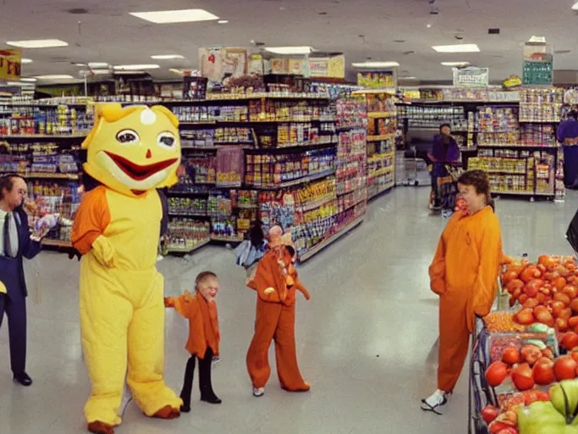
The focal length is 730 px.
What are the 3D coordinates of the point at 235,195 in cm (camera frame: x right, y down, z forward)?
(-71, -29, 970)

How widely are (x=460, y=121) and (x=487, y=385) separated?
14.1 m

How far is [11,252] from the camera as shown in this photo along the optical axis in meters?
4.93

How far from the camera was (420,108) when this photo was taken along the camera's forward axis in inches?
789

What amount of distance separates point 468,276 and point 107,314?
2199mm

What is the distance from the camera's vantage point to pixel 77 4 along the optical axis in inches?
394

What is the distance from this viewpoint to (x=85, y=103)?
10.9 metres

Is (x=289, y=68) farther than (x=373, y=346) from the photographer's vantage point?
Yes

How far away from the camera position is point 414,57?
19079mm

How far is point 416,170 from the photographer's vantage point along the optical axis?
20.3m

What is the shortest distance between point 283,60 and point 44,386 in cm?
643

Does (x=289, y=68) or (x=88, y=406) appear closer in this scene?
(x=88, y=406)

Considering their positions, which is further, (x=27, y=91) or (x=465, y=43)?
(x=27, y=91)

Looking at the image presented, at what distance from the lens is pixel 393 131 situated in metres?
17.4

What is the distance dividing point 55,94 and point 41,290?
13262mm

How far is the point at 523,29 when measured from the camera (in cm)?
1330

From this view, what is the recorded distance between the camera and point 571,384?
2.54 m

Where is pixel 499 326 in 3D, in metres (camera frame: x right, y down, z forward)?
(1.02, 0.53, 3.60)

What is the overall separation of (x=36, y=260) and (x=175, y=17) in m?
4.35

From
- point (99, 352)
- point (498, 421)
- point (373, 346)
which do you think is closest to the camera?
point (498, 421)

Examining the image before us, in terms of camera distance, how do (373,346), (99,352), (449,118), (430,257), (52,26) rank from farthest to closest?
(449,118) → (52,26) → (430,257) → (373,346) → (99,352)

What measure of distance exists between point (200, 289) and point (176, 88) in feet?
63.5

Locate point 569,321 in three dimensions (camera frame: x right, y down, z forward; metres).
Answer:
(1.32, 0.49, 3.51)
